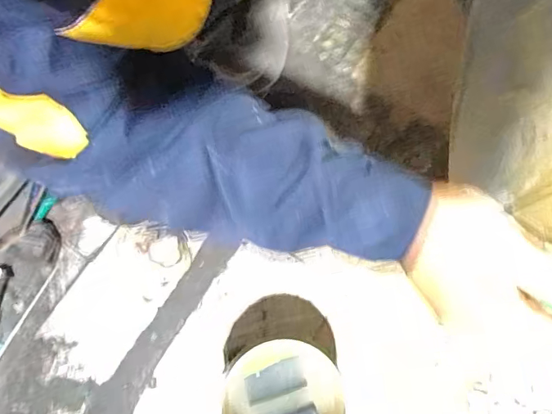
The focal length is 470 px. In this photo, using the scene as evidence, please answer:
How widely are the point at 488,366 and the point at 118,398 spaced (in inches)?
38.81

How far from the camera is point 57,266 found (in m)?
1.30

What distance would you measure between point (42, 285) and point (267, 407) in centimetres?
69.8

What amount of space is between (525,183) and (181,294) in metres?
1.08

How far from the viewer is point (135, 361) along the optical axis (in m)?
1.25

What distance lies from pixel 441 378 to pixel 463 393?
6.5cm

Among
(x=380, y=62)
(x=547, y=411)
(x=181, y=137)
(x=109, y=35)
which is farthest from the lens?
(x=380, y=62)

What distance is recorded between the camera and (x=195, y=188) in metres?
0.32

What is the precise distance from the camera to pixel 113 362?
1.25 m

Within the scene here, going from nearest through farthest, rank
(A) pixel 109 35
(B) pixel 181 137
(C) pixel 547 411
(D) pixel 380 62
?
(A) pixel 109 35, (B) pixel 181 137, (C) pixel 547 411, (D) pixel 380 62

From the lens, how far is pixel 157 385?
1.25 meters

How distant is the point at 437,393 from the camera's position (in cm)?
126.0

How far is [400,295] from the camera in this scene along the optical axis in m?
1.23

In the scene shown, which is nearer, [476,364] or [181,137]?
[181,137]

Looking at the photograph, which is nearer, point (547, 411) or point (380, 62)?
point (547, 411)

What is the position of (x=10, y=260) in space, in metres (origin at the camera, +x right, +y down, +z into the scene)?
(-0.715, 0.141, 1.273)

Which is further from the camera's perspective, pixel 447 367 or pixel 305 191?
pixel 447 367

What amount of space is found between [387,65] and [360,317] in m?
0.85

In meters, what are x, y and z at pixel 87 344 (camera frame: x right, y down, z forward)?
(-0.502, 0.365, 1.271)

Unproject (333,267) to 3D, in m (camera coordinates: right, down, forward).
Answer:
(0.159, 0.163, 1.298)

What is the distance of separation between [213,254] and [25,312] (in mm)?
520

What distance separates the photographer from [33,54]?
0.23 m

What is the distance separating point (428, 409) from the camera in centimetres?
125.2
